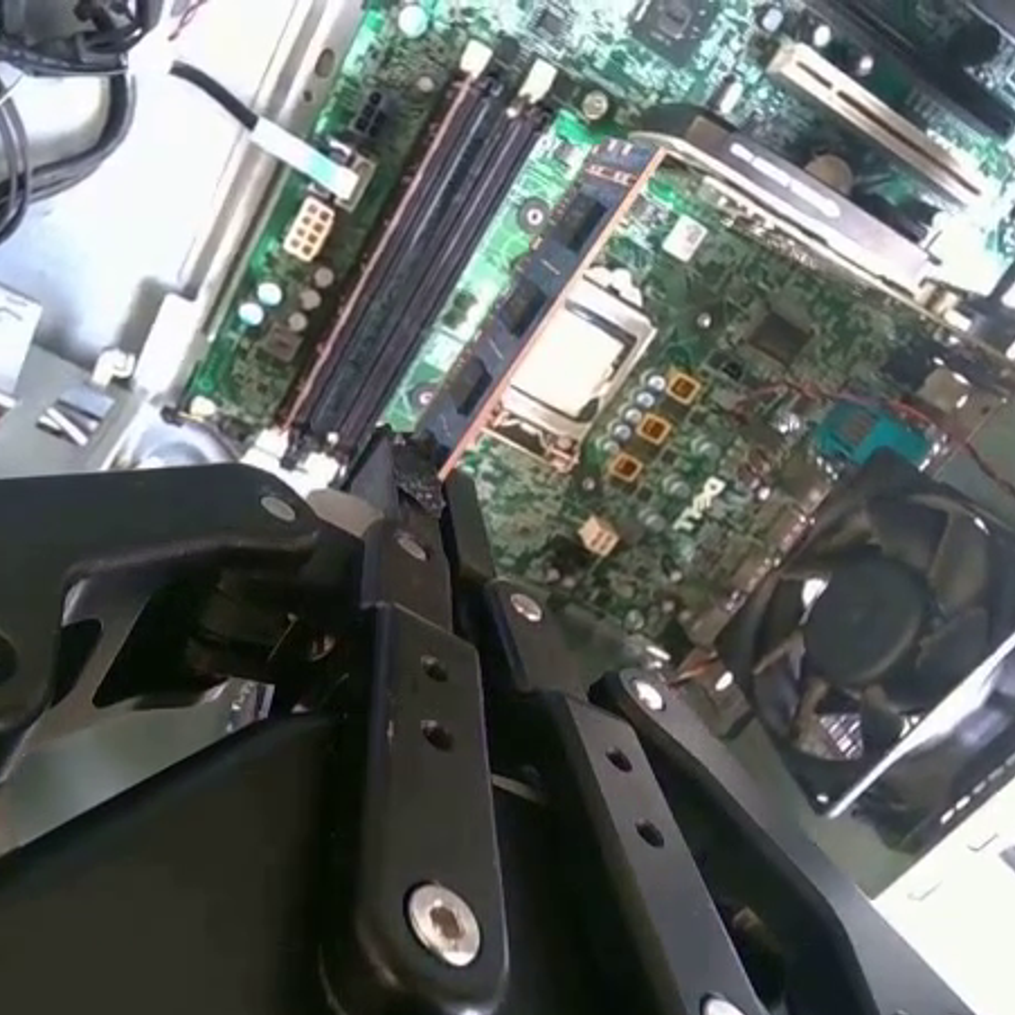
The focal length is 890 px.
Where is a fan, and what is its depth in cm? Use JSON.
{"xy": [892, 642], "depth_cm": 26.2}
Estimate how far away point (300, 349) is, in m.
0.325
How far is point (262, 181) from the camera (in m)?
0.311
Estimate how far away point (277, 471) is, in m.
0.355
